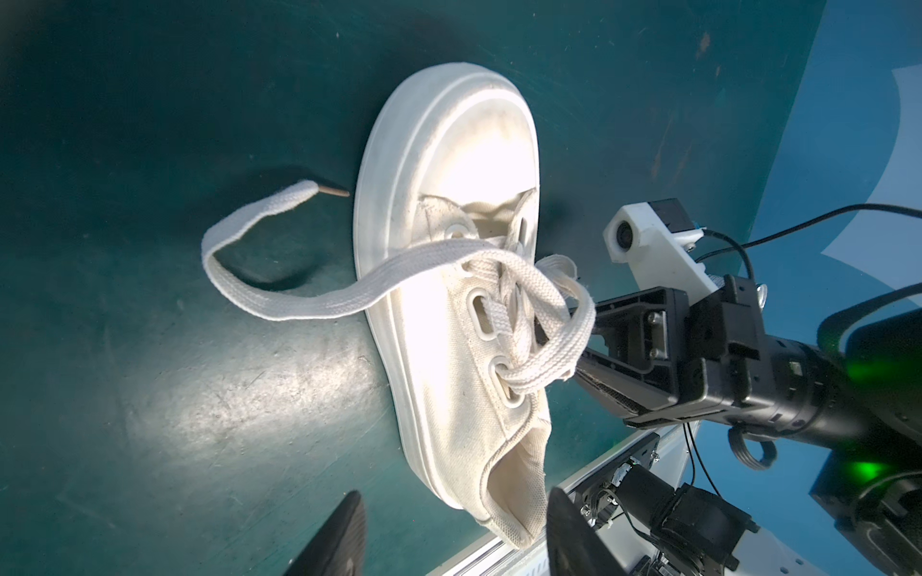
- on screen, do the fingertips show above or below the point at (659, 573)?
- Above.
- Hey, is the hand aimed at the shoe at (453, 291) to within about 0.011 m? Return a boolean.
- False
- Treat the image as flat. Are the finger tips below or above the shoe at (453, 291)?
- Below.
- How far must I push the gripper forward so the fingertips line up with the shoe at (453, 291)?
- About 0.081 m.
